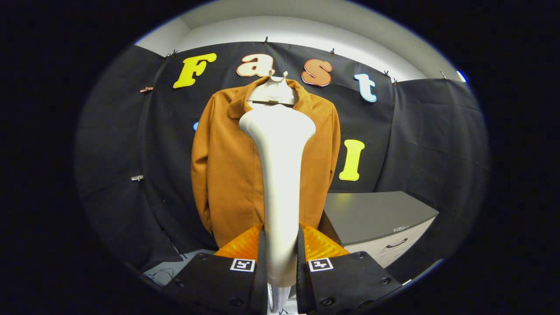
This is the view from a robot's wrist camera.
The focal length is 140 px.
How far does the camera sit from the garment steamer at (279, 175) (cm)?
Approximately 12 cm.
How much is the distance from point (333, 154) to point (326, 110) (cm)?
Approximately 15 cm.
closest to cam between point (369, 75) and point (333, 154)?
Point (333, 154).
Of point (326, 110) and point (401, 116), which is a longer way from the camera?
Point (401, 116).
